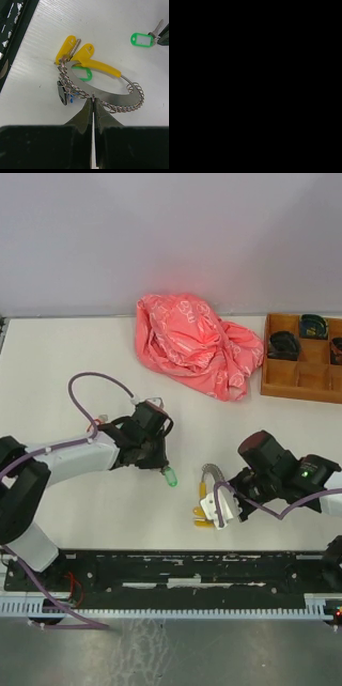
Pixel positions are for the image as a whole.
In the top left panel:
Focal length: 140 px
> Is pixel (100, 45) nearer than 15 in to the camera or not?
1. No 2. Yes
2
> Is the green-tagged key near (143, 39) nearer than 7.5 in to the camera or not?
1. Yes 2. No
2
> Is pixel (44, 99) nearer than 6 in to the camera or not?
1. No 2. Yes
1
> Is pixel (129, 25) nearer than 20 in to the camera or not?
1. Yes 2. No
1
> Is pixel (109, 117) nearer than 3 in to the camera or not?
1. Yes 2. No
2
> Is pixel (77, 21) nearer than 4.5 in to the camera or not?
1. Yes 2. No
2
